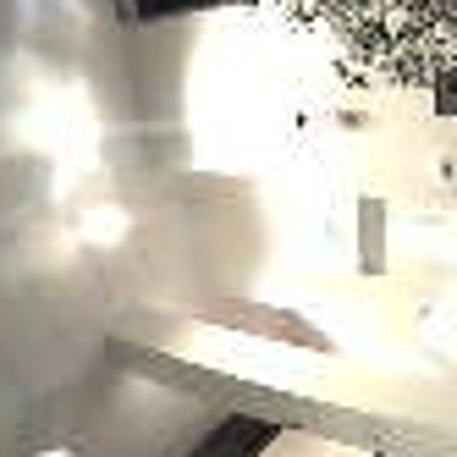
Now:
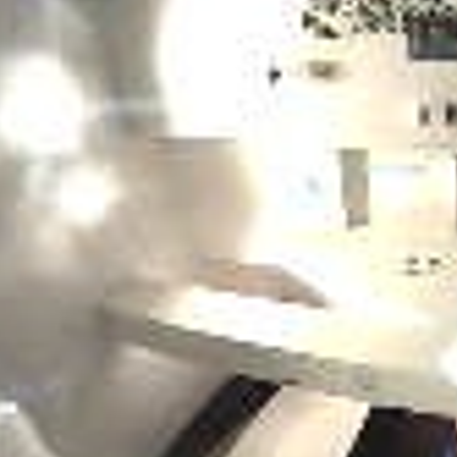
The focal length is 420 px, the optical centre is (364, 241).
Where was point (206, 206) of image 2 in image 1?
[222, 244]
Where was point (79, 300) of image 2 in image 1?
[88, 327]
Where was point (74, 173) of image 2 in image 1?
[92, 199]
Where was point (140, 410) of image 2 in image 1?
[140, 445]
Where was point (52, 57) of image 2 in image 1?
[79, 79]
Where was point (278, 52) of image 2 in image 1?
[307, 97]
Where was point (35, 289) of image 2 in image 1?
[45, 311]
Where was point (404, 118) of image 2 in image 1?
[427, 170]
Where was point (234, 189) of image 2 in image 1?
[251, 230]
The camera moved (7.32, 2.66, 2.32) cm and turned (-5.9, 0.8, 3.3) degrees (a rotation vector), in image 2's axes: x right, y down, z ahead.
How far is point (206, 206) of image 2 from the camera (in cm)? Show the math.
Match in image 1: (222, 244)
Lens distortion: too large to triangulate
Estimated depth ≈ 373.9 cm
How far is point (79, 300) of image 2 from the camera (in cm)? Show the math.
Match in image 1: (88, 327)
Lens distortion: too large to triangulate
Estimated depth ≈ 281.7 cm
